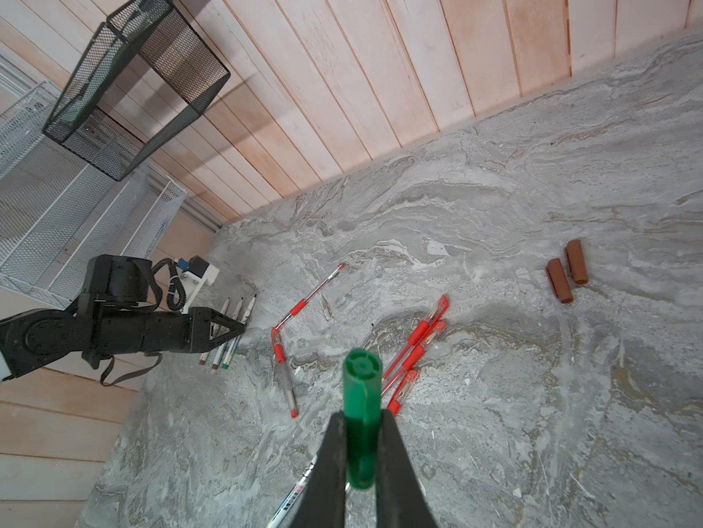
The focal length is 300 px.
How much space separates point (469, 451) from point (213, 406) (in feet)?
1.362

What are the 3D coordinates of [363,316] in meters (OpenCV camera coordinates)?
(0.016, 0.068, 0.407)

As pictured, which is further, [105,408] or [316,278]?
[105,408]

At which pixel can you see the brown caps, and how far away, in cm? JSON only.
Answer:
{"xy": [559, 280], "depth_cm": 27.6}

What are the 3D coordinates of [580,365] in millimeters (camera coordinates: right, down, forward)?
(194, 81, 245)

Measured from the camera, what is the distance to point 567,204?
1.040 feet

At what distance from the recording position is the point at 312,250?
55.3cm

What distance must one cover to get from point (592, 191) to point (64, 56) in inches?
35.75

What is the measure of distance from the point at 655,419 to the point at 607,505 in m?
0.067

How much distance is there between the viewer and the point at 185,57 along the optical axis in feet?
1.716

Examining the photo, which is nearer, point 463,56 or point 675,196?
point 675,196

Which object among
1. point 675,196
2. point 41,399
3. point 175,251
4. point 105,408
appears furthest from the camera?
point 175,251

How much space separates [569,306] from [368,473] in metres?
0.269

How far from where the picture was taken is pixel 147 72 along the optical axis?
22.73 inches

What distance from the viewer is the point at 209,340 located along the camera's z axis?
0.480m

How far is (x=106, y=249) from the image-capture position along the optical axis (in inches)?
26.80

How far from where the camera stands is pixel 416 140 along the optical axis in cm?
55.4

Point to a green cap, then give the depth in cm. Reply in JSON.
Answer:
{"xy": [362, 397], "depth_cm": 8.1}

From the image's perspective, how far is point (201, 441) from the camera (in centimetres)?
47.3
